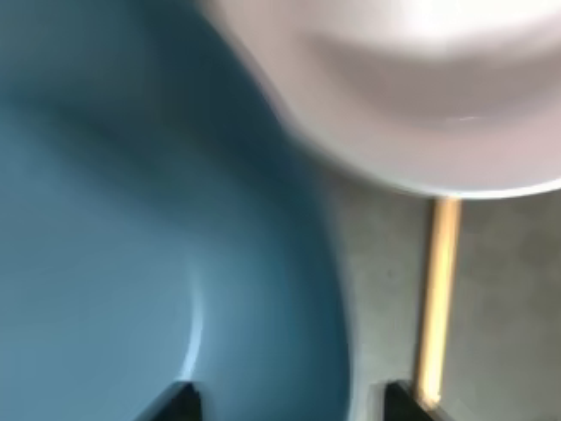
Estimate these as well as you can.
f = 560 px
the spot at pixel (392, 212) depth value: 0.17 m
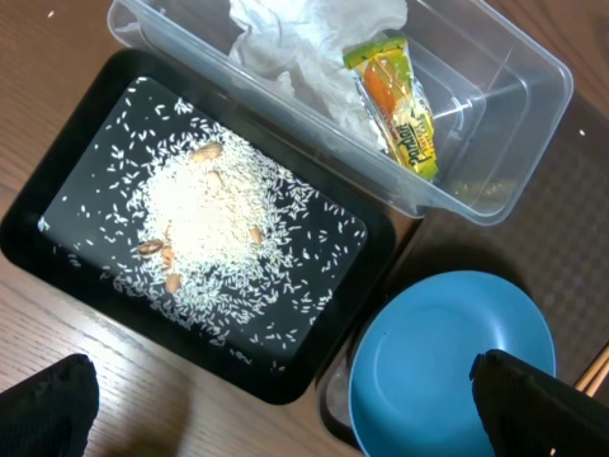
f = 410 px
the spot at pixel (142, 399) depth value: 0.36 m
